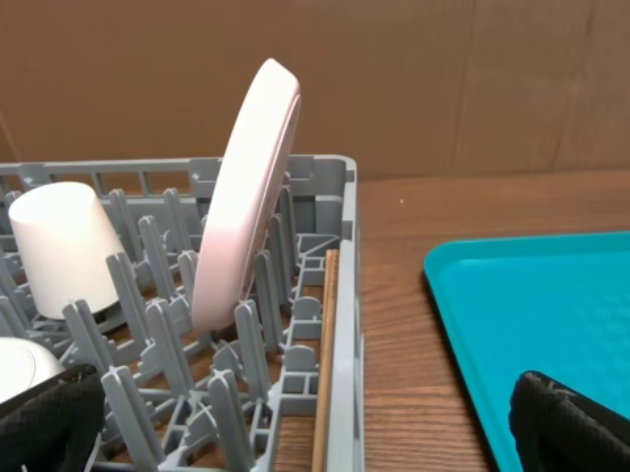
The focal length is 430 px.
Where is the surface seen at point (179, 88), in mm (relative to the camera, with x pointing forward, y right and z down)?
(553, -178, -193)

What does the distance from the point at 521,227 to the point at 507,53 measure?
0.222 metres

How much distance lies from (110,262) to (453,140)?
468 mm

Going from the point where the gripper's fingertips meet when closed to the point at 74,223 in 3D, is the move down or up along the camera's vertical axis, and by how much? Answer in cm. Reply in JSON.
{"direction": "up", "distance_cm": 4.3}

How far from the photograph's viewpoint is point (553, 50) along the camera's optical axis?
527 millimetres

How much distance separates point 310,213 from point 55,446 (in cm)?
37.3

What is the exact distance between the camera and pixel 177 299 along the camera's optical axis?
1.136ft

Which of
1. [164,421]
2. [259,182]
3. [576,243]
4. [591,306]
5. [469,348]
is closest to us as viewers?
[259,182]

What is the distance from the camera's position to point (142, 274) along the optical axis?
39.1 centimetres

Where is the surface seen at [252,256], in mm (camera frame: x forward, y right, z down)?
(243, -36, 12)

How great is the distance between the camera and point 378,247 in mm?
461

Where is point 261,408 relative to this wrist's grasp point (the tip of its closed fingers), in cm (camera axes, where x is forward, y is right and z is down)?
(17.3, -3.2, 7.5)

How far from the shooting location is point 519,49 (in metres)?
0.526

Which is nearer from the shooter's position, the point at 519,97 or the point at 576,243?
the point at 576,243

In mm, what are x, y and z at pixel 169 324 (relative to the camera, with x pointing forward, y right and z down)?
(251, -86, 52)

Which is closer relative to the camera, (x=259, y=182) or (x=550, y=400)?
(x=550, y=400)

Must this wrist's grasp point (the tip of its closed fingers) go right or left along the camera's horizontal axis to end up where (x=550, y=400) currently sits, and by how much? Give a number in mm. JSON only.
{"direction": "right", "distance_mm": 48}

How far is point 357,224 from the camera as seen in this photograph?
318 mm

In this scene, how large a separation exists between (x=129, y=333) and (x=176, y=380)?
11.3 cm

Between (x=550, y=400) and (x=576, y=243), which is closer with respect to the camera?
(x=550, y=400)

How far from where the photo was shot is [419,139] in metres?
0.587

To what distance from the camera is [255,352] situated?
0.246 meters

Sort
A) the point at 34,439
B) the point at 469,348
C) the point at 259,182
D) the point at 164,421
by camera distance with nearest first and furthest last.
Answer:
the point at 34,439 → the point at 259,182 → the point at 164,421 → the point at 469,348

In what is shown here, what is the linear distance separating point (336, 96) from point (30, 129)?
0.428 m

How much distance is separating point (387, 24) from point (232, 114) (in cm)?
22.6

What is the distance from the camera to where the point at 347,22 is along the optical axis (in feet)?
1.674

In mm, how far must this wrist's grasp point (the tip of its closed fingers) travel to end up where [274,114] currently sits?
160
